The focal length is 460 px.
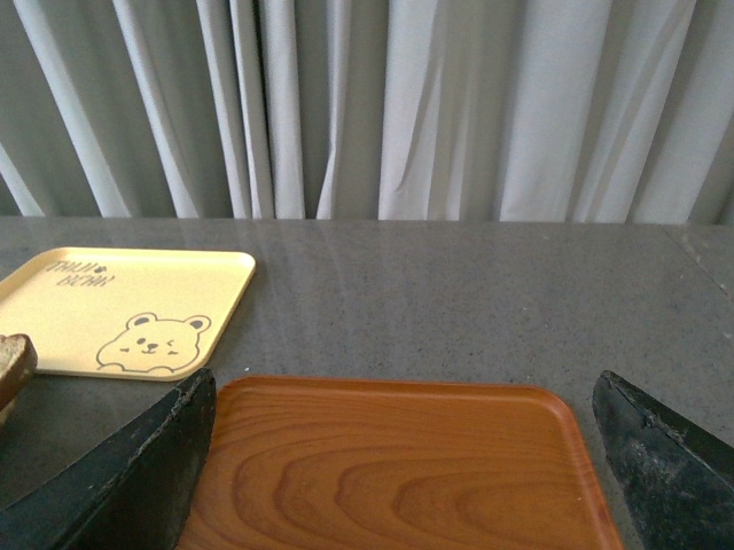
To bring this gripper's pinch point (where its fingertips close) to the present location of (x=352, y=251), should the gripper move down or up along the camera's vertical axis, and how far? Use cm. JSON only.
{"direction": "up", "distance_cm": 6.3}

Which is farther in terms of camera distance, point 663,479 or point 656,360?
point 656,360

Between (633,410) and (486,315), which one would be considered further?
(486,315)

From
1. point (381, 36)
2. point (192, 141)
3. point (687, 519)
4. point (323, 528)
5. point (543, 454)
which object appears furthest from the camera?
point (192, 141)

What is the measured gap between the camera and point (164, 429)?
0.077m

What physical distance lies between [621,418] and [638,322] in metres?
0.469

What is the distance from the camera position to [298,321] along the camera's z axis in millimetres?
501

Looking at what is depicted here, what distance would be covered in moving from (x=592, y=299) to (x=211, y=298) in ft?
1.455

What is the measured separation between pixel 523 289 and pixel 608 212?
230mm

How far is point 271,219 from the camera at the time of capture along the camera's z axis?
2.342 feet

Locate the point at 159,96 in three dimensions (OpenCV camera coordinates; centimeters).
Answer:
(-28.2, -25.1, 61.6)

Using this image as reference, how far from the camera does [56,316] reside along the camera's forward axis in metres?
0.511

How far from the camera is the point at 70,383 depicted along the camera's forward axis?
429 mm

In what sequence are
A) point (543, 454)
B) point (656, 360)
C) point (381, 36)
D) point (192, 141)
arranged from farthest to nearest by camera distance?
point (192, 141) → point (381, 36) → point (656, 360) → point (543, 454)

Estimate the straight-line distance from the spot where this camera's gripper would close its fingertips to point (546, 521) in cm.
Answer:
27.6

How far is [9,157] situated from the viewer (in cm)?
68.2

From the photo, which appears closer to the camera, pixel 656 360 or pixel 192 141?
pixel 656 360

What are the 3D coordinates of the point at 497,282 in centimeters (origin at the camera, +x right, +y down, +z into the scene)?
(15.9, 0.2, 55.9)

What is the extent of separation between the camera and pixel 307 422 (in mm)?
382

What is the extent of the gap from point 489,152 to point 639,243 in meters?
0.245

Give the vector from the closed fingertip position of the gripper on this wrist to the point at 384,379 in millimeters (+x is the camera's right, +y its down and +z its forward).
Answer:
(8, 70, 326)

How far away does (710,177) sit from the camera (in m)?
0.624

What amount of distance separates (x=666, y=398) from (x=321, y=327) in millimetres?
332

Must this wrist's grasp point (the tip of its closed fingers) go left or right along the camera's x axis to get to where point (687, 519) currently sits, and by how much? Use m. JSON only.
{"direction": "right", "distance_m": 0.044}

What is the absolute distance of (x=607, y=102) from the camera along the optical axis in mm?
572

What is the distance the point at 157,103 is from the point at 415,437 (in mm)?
552

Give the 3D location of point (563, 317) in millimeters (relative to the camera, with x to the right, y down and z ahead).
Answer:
(215, 41, 498)
